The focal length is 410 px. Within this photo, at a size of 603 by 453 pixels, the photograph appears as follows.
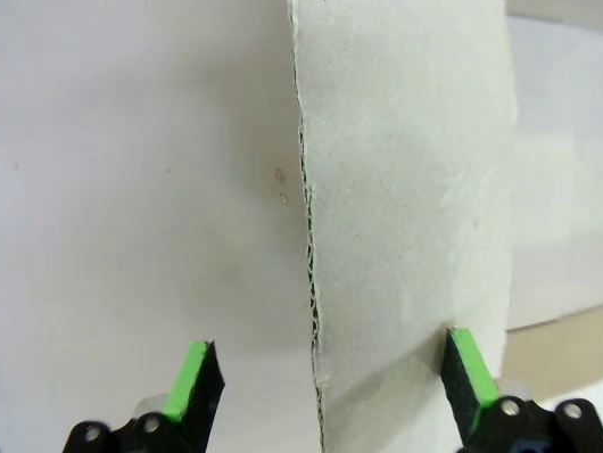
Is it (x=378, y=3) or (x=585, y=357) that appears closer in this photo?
(x=378, y=3)

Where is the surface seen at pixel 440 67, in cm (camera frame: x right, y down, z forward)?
(4.5, -5.2, 12.3)

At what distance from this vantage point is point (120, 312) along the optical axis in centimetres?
27.3

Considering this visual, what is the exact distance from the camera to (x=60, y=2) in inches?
8.68

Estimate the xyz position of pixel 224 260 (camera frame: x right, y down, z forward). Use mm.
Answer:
(-51, 22, 272)

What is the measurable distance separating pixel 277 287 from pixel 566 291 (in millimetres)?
245

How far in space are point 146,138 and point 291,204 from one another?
0.104 m

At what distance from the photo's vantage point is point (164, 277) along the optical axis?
0.271 metres

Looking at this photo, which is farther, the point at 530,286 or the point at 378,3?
the point at 530,286

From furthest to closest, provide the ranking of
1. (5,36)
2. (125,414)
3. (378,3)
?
(125,414) → (5,36) → (378,3)

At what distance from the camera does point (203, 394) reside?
0.112 metres

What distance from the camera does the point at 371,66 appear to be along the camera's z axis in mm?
119

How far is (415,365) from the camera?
13.9 cm

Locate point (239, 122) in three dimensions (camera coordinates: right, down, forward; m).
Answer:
(-0.039, -0.065, 0.252)

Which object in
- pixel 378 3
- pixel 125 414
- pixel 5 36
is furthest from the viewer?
pixel 125 414

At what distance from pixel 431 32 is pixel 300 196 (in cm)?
15.8

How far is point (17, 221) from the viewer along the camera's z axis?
25.1 centimetres

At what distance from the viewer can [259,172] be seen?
0.856 ft

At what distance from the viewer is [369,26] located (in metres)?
0.116

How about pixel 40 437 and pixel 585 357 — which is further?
pixel 40 437

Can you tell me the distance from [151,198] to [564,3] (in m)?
0.304

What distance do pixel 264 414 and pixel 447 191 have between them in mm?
249

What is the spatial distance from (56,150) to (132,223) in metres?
0.075
